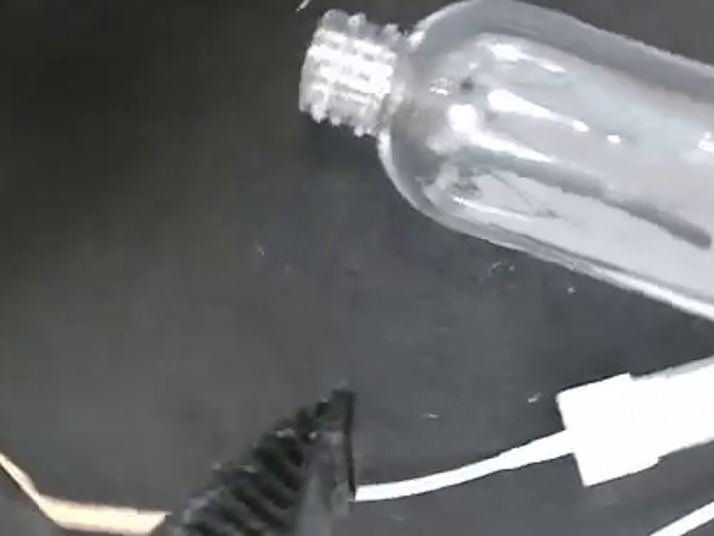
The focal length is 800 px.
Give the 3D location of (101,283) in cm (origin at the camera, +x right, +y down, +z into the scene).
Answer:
(-5.9, 0.4, 19.1)

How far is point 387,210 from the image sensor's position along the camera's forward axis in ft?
0.575

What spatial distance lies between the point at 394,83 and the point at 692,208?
55mm

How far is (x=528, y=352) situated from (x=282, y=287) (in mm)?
60

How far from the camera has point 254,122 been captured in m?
0.170

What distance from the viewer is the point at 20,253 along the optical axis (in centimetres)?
19.0

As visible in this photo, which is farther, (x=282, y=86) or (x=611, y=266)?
(x=282, y=86)

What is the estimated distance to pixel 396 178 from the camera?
14.7 centimetres

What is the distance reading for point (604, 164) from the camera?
0.438ft

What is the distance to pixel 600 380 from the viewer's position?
0.188 metres

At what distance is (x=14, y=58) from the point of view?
170mm

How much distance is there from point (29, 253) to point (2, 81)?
0.039 metres

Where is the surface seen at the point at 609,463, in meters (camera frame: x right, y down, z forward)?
(0.058, 0.045, 0.177)

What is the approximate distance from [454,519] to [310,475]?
0.368 feet

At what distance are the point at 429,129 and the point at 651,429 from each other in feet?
0.297

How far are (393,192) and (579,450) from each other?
7.2 centimetres

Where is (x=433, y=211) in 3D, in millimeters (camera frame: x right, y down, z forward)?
(14, -11, 150)

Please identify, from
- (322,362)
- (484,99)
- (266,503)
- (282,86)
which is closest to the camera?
(266,503)

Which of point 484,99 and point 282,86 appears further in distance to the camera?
point 282,86

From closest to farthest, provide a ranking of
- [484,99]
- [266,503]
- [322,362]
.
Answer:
[266,503]
[484,99]
[322,362]

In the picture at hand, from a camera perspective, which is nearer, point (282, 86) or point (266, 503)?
point (266, 503)

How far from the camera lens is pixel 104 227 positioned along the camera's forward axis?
0.185 metres

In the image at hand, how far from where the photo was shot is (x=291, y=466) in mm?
112
